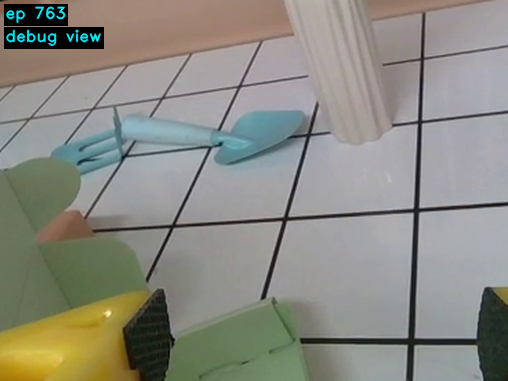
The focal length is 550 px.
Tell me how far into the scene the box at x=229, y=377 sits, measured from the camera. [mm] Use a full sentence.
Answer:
Relative to the camera, the box at x=229, y=377 sits at a depth of 323 mm.
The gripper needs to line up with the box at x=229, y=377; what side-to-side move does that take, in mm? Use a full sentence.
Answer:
The arm's lateral step to align the jaws with the box at x=229, y=377 is 50 mm to the left.
